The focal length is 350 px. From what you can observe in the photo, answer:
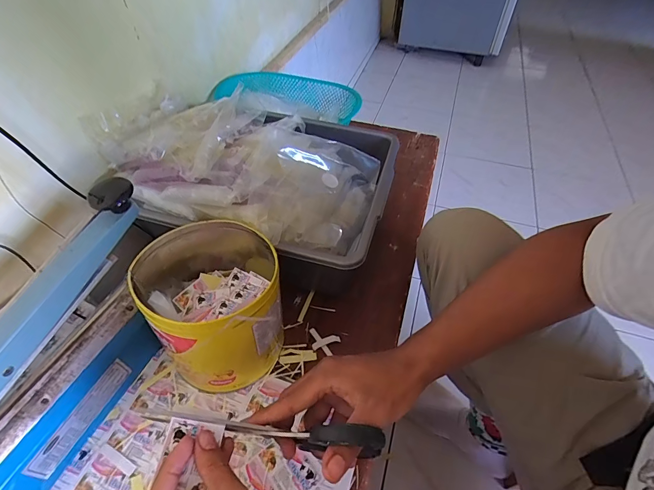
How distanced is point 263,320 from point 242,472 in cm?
16.8

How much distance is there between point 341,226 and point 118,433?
369 millimetres

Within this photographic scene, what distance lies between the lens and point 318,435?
282mm

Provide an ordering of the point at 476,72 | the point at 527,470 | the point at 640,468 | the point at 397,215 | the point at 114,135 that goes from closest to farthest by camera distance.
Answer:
the point at 640,468, the point at 527,470, the point at 114,135, the point at 397,215, the point at 476,72

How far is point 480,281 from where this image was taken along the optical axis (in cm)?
37.1

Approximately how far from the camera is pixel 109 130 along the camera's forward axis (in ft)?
1.74

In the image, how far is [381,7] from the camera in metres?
1.88

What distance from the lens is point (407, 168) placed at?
2.434 feet

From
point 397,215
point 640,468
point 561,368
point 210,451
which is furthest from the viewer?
point 397,215

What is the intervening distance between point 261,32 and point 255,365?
0.83 meters

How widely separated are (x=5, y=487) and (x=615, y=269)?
23.38 inches

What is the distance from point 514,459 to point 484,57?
1.97 meters

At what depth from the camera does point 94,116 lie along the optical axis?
510 millimetres

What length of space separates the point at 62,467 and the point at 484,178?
1270 mm

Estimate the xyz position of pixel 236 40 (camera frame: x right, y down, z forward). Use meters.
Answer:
(-0.207, -0.469, 0.806)

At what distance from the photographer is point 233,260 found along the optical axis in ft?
1.62

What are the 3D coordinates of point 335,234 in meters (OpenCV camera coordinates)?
(0.011, -0.015, 0.489)

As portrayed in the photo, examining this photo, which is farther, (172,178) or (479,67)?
(479,67)

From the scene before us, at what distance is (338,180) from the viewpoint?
0.51 meters

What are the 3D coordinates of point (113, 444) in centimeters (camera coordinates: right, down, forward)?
(-24.2, 22.7, 39.7)

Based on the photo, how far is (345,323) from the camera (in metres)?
0.51

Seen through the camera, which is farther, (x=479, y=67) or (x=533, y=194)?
(x=479, y=67)

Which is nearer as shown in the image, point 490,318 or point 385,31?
point 490,318
